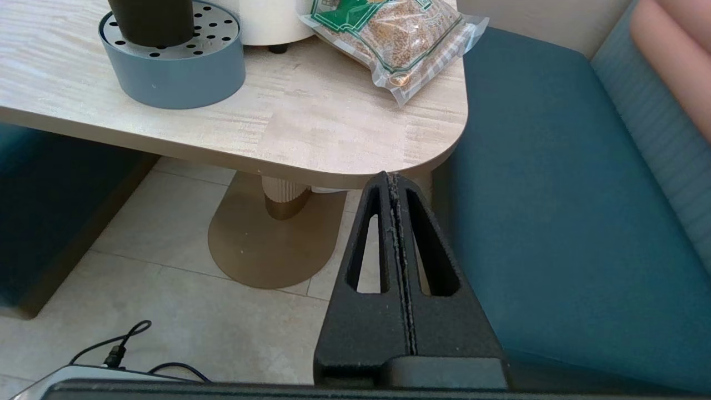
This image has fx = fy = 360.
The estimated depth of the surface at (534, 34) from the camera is 1.247 m.
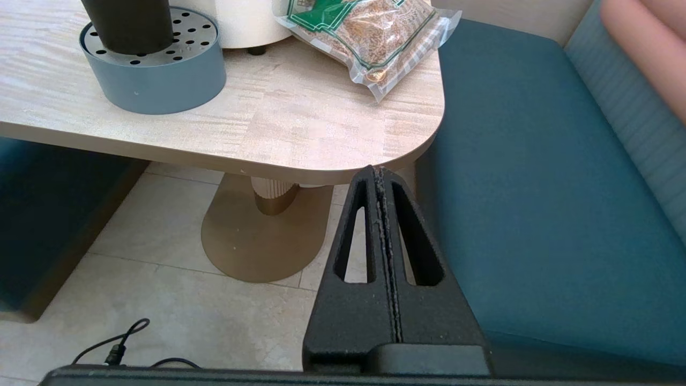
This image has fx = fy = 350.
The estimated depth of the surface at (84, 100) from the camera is 0.328 m.
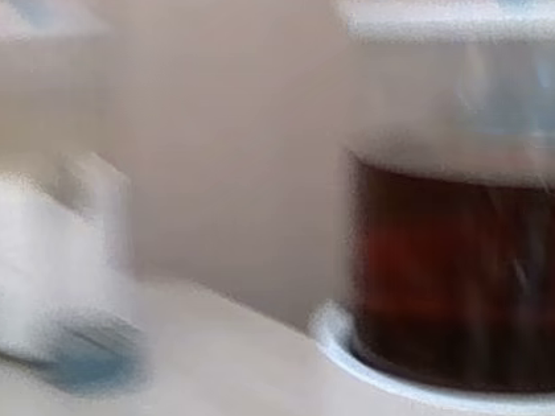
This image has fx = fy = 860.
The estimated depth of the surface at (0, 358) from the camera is 1.107 m.
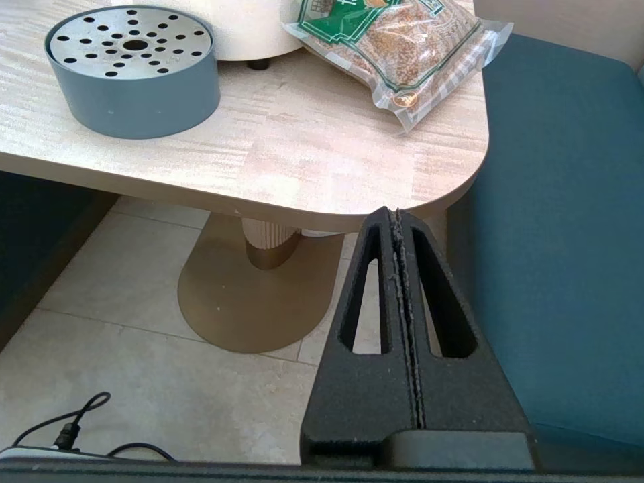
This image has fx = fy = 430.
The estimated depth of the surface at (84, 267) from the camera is 1.115 m.
